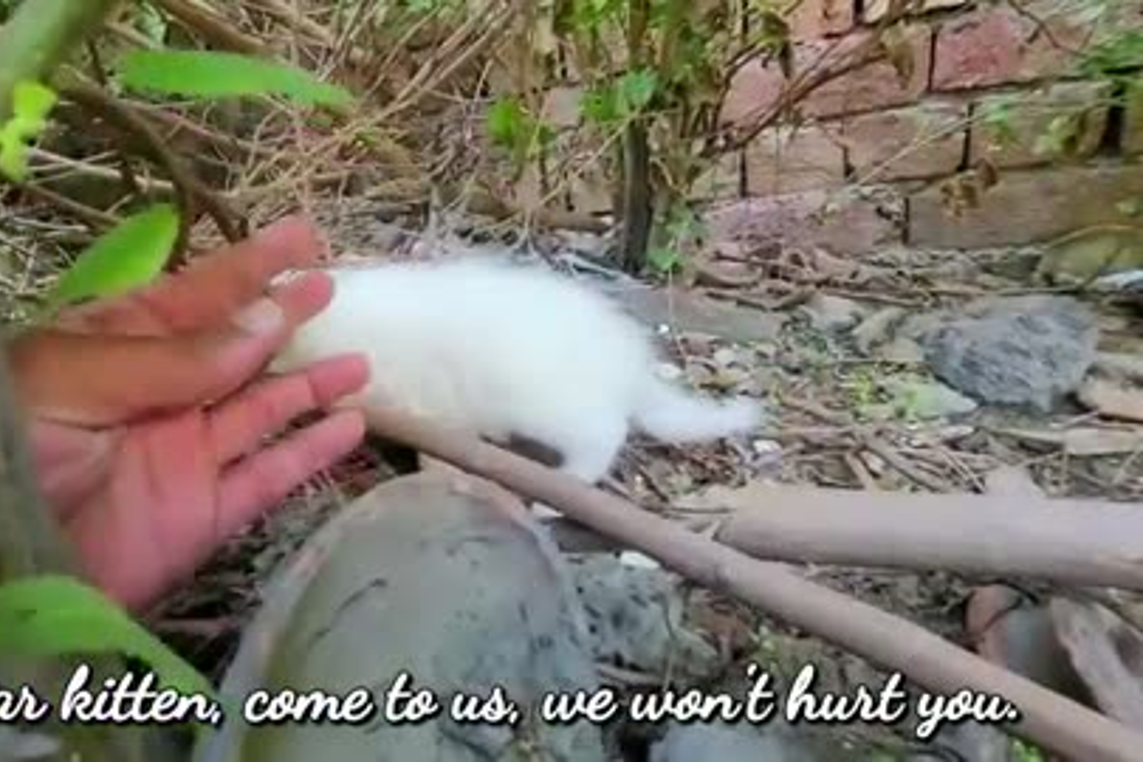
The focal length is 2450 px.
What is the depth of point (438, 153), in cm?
226.3
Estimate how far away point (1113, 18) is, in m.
2.180
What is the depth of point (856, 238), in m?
2.404
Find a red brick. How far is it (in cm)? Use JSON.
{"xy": [836, 91], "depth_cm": 244.0}
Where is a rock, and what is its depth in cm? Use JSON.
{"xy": [701, 314], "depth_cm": 199.3}
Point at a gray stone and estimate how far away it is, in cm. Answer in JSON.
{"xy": [1014, 351], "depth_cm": 186.6}
